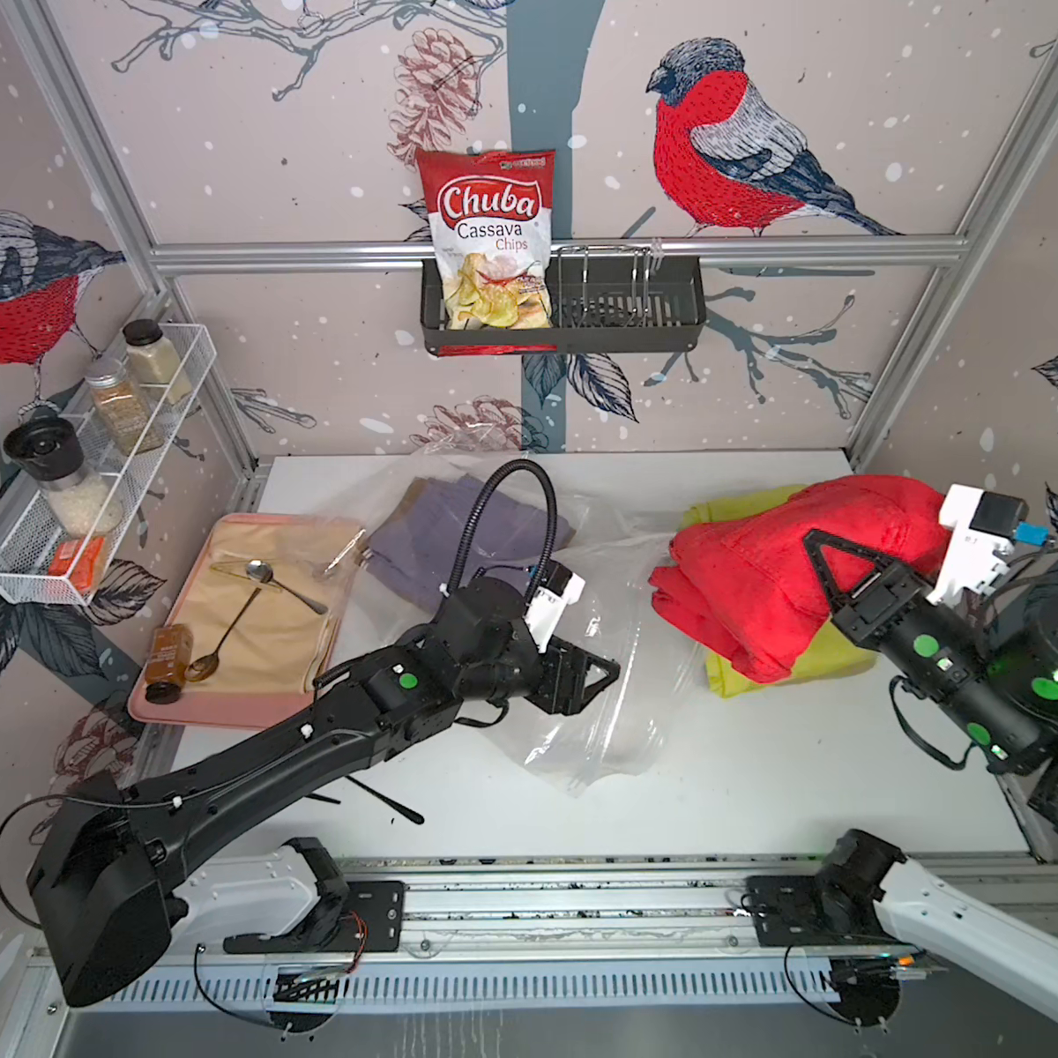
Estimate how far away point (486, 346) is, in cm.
92.1
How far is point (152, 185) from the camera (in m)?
0.888
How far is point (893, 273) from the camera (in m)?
1.011
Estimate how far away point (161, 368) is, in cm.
82.8
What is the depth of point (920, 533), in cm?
49.4
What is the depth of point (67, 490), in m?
0.680
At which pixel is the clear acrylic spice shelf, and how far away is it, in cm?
(51, 547), 71.0 cm
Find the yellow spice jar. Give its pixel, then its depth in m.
(151, 360), 0.818 m
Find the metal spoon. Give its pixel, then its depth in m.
(204, 666), 0.938 m
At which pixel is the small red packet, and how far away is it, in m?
(78, 561), 0.646 m
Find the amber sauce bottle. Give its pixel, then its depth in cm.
(171, 657), 91.9 cm
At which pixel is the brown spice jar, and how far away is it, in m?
(122, 408), 0.754 m
